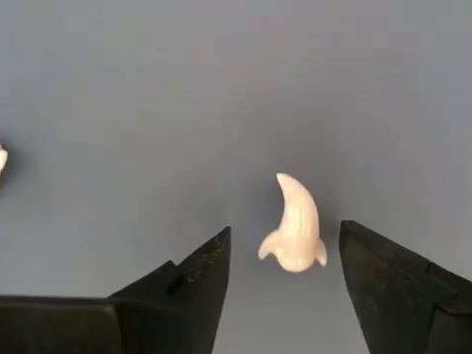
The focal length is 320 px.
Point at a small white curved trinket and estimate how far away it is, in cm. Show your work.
Pixel: (295, 244)
Edge pixels: (289, 270), (308, 191)
Size in pixels = sqrt((308 - 289)^2 + (270 - 191)^2) = 81 px
True size ≈ 2.8 cm
Distance from the camera = focal length * true size / size in pixels = 320 * 2.8 / 81 = 11.1 cm
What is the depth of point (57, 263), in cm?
12.2
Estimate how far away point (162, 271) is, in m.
0.069
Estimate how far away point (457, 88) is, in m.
0.115
